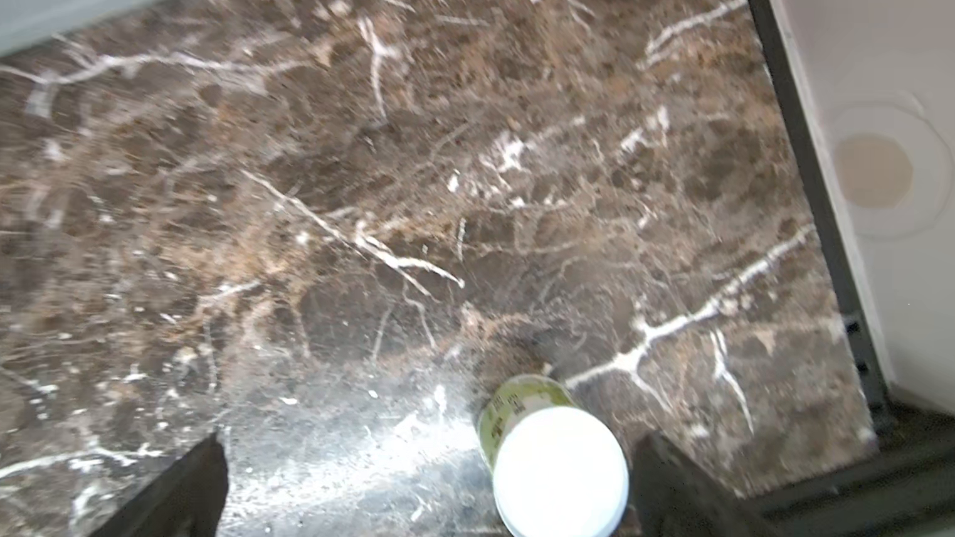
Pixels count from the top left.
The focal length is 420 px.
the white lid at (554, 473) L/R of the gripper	right
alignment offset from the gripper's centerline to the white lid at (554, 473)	right by 3 inches; down by 5 inches
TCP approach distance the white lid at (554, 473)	3 inches
